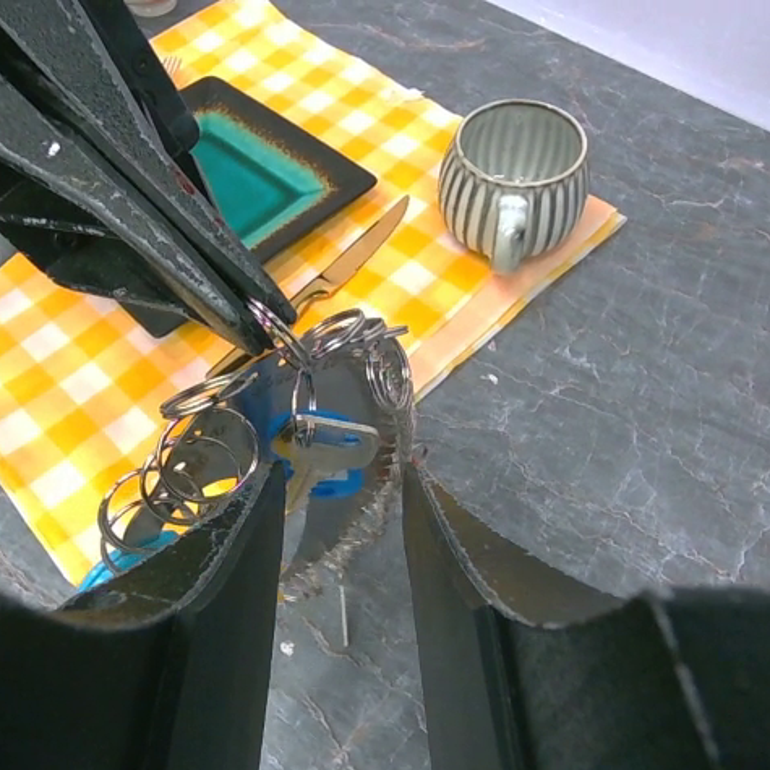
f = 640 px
> Which gripper side, left or right, should face away from the ribbed grey cup at (508, 153) for a sideways push, as the camera sees it?
left
> When the ribbed grey cup at (508, 153) is pulled away from the knife at (357, 255), which side of the ribbed grey cup at (508, 153) goes last, right or left?
left
